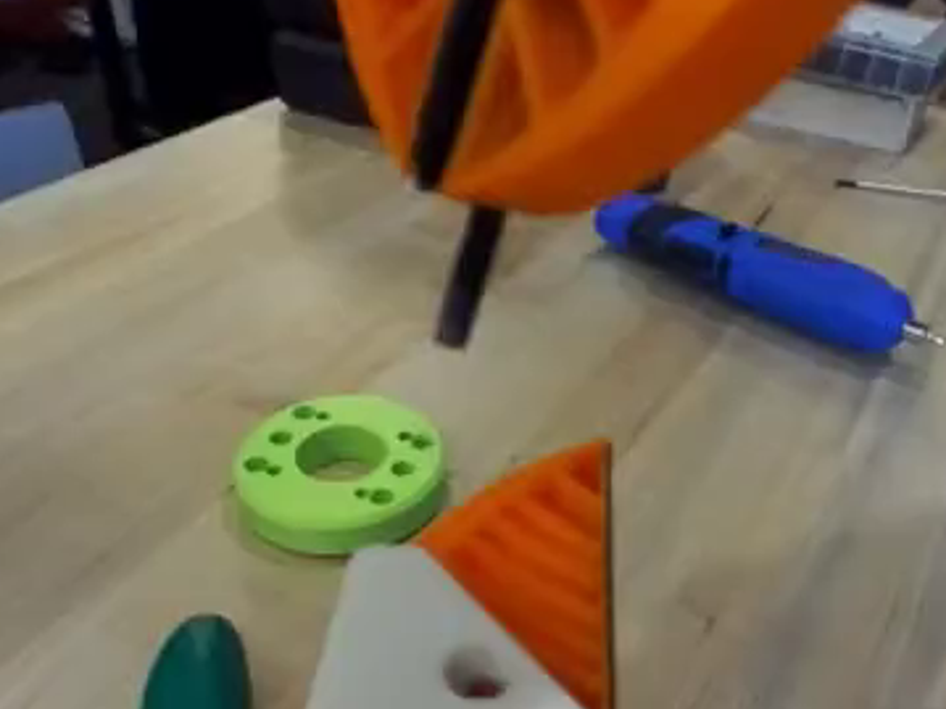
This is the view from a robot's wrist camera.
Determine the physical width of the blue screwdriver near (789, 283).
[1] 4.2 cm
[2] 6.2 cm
1

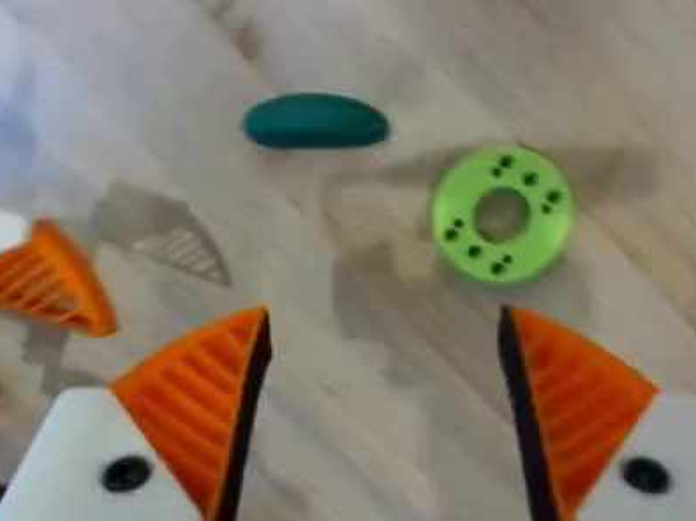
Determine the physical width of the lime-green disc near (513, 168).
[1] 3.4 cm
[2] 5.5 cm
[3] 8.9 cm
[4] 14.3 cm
3

